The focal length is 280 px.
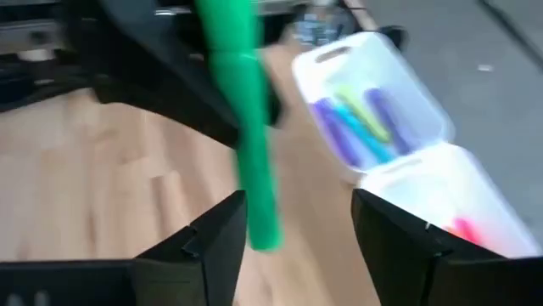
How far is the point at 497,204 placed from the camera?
0.299 m

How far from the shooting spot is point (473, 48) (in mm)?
1512

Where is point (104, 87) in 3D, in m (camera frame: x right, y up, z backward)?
(-0.078, 0.030, -0.124)

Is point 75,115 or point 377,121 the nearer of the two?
point 377,121

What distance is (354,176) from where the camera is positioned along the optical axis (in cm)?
34.6

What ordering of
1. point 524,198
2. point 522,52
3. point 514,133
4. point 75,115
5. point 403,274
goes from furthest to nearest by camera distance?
point 522,52, point 514,133, point 524,198, point 75,115, point 403,274

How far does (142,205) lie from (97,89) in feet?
1.075

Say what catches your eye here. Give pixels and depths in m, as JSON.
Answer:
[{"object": "white tray", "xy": [374, 110], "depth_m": 0.429}]

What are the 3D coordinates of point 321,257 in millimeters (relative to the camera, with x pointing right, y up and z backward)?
(61, -136, -363)

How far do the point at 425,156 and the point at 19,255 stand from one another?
1.891ft

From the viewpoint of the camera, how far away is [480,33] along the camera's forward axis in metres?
1.550

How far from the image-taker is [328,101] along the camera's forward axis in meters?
0.443

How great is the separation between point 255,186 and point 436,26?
191.9 centimetres

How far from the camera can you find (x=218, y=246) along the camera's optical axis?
6.9 centimetres

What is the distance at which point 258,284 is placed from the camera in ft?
1.167

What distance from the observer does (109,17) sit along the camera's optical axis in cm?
9.9

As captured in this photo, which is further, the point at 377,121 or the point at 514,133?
the point at 514,133
